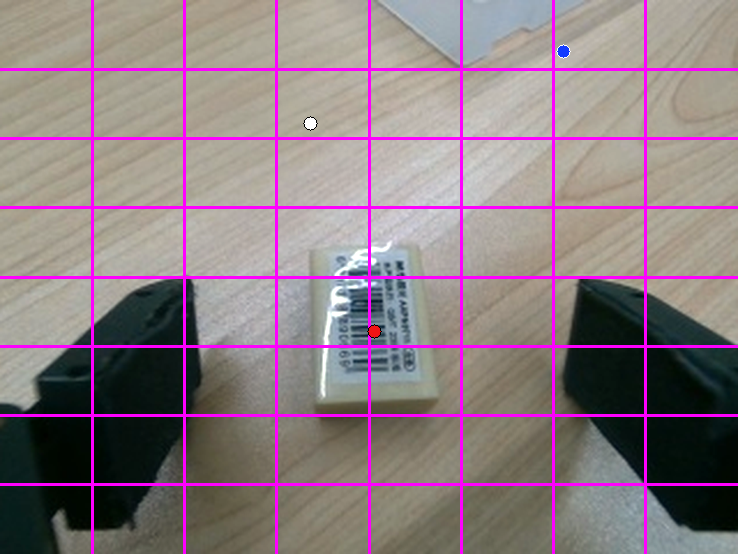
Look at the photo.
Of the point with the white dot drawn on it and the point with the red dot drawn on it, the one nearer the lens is the point with the red dot drawn on it.
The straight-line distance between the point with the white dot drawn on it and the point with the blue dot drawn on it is 8.1 cm.
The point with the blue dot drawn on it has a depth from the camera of 15.4 cm.
